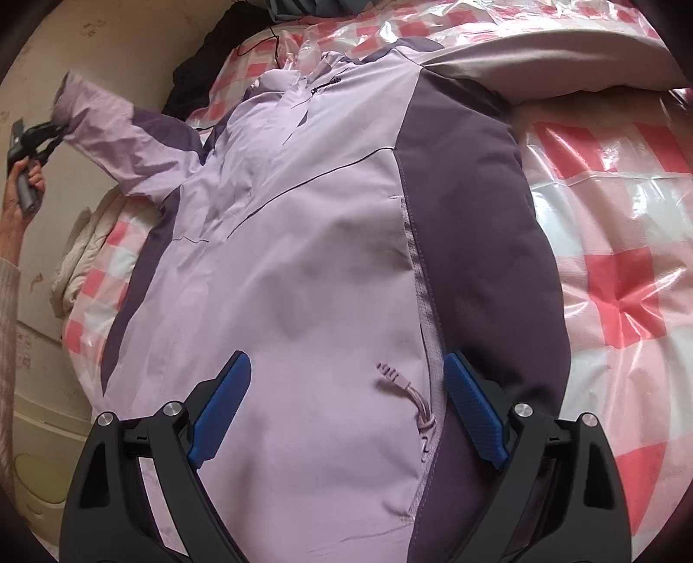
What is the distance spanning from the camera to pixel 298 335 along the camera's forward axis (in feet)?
0.418

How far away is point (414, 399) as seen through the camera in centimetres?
9.6

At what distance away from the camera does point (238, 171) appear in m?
0.246

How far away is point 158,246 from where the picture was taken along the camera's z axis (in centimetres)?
31.4

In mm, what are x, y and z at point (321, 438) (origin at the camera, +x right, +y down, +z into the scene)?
(-10, 63, 99)

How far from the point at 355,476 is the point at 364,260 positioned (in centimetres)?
9.6

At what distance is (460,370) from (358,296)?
0.057 meters

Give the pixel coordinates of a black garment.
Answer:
[204,65]

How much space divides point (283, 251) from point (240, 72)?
712mm

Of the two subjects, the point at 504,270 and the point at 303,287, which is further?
the point at 303,287

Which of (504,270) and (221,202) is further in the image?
(221,202)

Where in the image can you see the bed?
[607,282]

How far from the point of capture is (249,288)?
0.476 ft

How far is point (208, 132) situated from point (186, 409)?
647 millimetres

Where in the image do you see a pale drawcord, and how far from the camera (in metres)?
(421,401), 0.095 metres

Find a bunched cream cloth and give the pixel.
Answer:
[82,260]

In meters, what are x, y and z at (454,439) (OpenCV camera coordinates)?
(0.041, 0.057, 0.083)

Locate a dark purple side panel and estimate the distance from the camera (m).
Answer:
(477, 217), 0.109 m

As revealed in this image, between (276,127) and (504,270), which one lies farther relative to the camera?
(276,127)

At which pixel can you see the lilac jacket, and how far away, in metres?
(303,269), 0.135 metres

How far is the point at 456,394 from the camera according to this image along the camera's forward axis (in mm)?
88

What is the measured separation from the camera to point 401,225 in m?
0.124

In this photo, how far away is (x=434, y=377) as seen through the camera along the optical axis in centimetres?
9.9
